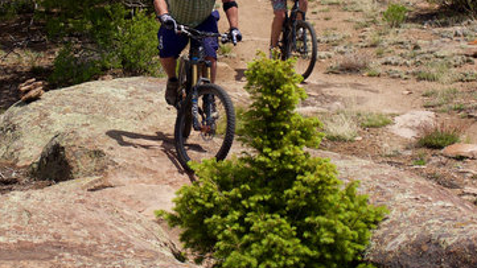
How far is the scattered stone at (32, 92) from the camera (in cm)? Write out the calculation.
Endpoints: (18, 89), (44, 89)
Physical span ≈ 32.2 cm
Span in pixels = 44 − 18 = 26 px
Focal length ≈ 710 px
Depth = focal length × physical span / span in pixels = 710 × 32.2 / 26 = 879.3 cm
